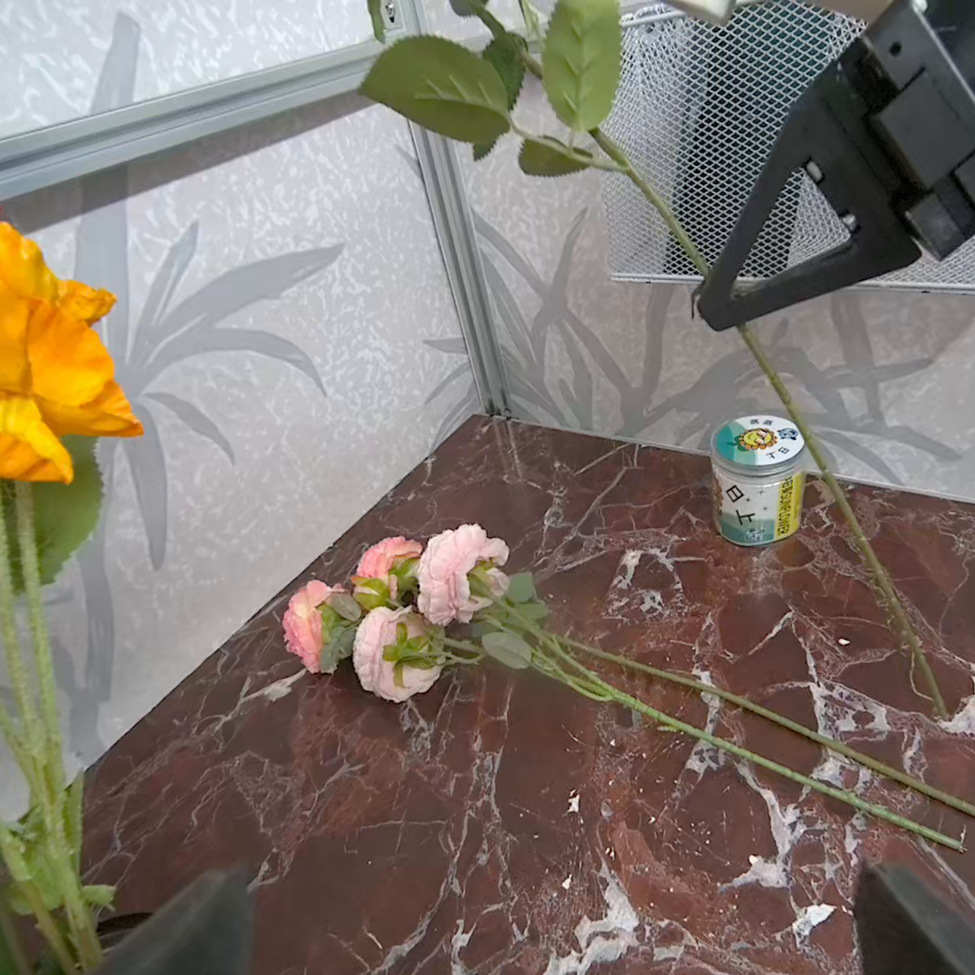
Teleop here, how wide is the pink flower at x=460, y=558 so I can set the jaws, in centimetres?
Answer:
Around 6.7 cm, I'd say.
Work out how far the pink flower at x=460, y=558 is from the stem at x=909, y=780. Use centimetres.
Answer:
It's about 34.1 cm.
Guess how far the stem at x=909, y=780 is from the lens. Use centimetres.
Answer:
About 40.5 cm from the camera.
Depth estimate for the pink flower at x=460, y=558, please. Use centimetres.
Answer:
It's 47.7 cm away.
